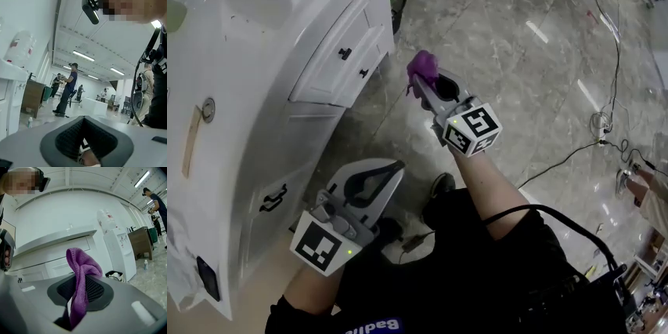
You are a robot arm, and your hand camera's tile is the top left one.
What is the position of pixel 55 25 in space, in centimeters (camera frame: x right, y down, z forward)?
(-97.6, -202.6, 217.9)

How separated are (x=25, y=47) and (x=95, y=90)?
14.026ft

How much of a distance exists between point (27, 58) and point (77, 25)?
243.3 centimetres

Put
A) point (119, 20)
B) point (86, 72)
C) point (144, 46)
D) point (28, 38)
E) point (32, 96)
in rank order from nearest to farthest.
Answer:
point (28, 38) → point (32, 96) → point (119, 20) → point (144, 46) → point (86, 72)

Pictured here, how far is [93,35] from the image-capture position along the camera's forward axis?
8.838ft

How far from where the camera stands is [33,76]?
1705mm

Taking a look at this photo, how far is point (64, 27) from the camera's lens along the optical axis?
8.385 ft

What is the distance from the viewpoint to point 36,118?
4.686 ft

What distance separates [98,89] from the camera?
4.70 metres

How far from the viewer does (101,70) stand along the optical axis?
4.78 metres

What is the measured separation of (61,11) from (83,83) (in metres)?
3.67

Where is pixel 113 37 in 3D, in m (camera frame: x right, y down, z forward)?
(1.162, -1.740, 2.542)

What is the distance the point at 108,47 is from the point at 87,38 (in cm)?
104.0

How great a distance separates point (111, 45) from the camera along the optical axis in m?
2.96

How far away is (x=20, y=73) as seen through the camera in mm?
659

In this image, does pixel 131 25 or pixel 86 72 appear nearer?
pixel 131 25

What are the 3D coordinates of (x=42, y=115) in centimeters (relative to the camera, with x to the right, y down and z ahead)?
(-99.3, 79.5, 167.5)

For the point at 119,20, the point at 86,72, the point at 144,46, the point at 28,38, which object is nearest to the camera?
the point at 28,38

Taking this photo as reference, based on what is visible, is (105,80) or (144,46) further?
(105,80)

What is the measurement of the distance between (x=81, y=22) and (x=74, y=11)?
47.2 centimetres

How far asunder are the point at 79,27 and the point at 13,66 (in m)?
2.71

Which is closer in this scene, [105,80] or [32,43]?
[32,43]

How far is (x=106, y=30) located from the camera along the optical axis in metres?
2.32
